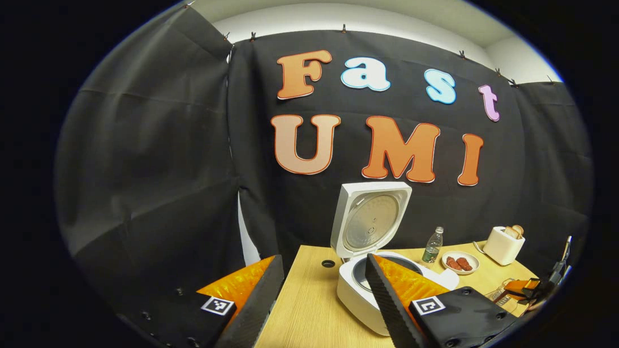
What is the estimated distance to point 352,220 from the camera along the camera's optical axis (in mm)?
422

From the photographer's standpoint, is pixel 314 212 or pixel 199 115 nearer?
pixel 199 115

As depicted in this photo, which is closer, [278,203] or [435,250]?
[435,250]

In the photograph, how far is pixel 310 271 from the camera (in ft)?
2.011

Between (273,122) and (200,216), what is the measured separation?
1.912 feet

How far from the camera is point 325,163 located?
2.654 feet

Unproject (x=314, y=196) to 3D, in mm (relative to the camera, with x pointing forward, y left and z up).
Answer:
(859, -25, -120)

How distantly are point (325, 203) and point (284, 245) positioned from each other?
1.465ft

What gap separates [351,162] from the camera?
0.779 meters

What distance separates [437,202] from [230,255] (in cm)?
109.9

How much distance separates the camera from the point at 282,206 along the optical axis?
943 mm

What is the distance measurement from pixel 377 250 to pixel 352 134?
633mm

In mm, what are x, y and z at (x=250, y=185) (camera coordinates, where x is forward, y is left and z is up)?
(929, 314, -69)

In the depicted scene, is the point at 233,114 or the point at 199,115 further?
the point at 233,114

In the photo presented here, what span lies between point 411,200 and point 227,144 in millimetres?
962

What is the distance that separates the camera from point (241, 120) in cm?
86.4

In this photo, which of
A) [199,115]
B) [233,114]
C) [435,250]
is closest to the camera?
[435,250]

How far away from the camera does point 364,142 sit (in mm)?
751

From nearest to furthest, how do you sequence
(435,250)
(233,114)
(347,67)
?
(435,250), (347,67), (233,114)

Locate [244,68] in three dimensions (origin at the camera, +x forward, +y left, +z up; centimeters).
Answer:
(81.9, 38.1, 68.3)

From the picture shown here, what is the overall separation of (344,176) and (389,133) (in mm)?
300

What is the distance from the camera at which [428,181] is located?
0.713 m

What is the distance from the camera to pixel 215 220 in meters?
0.703
